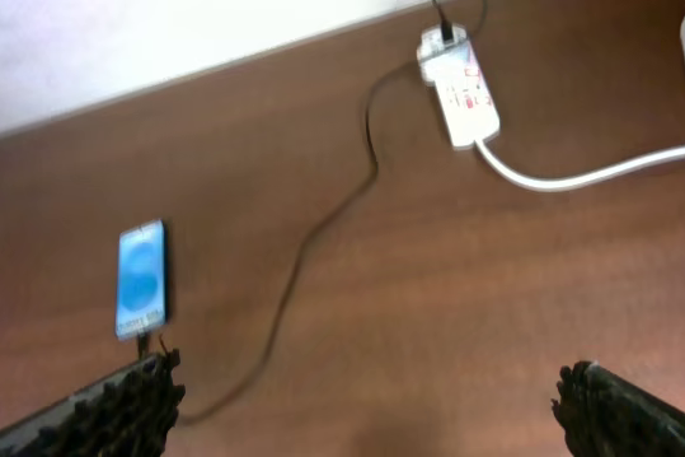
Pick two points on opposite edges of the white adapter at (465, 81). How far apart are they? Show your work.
Physical size ≈ 6.5 cm
Endpoints: (438, 92), (482, 75)
Size in pixels = √((482 - 438)² + (92 - 75)²) = 47 px
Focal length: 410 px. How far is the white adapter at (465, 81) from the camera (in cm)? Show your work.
Depth = focal length × physical size / size in pixels = 410 × 6.5 / 47 = 56.7 cm
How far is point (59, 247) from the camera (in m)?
0.639
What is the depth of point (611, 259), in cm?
44.1
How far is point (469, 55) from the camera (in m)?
0.587
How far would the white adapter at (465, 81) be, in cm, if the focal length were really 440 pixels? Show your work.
Depth = focal length × physical size / size in pixels = 440 × 6.5 / 47 = 60.9 cm
